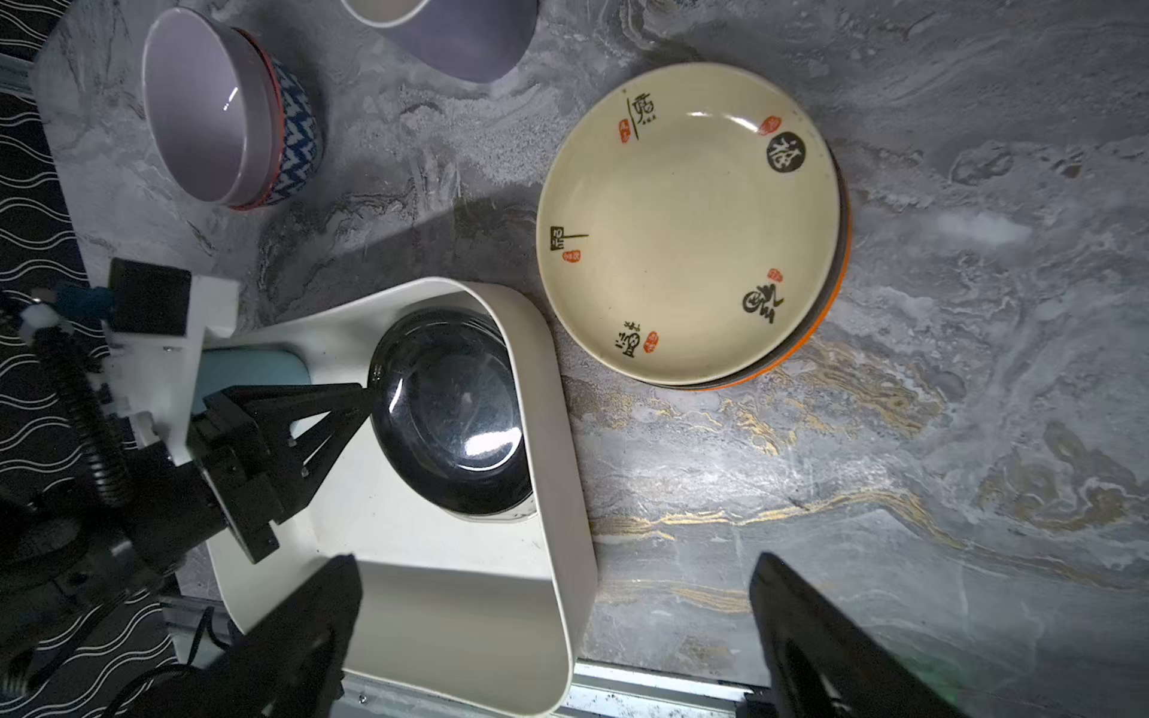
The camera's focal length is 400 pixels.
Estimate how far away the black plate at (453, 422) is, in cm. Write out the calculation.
Physical size ≈ 14.2 cm
Opposite edges: (431, 309), (460, 515)
Size in pixels = √((460 - 431)² + (515 - 309)²) = 208 px
Depth = focal length × physical size / size in pixels = 400 × 14.2 / 208 = 27.3 cm
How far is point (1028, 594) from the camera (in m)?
0.20
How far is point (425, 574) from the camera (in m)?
0.37
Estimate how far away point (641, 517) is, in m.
0.28
